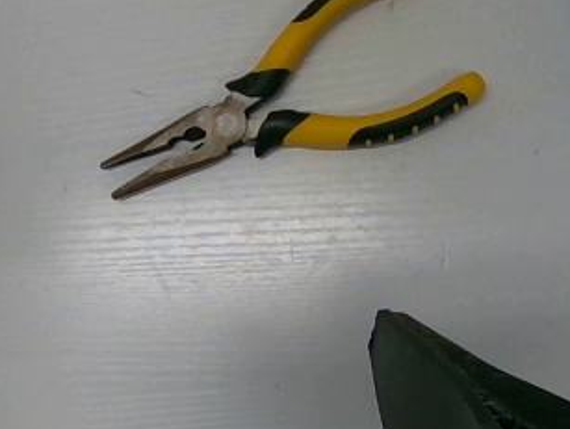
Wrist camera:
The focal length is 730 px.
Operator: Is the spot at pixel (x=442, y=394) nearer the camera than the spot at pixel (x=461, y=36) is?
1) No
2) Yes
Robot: 2) Yes
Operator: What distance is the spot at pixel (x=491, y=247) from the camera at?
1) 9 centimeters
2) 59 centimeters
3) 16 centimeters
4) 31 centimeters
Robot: 4) 31 centimeters
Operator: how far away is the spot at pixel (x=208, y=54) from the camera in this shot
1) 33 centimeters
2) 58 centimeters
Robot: 1) 33 centimeters
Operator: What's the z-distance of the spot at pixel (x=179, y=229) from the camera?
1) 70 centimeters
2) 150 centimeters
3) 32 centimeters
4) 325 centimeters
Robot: 3) 32 centimeters
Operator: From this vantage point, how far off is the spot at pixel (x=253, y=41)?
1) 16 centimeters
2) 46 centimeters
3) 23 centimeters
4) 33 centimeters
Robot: 4) 33 centimeters
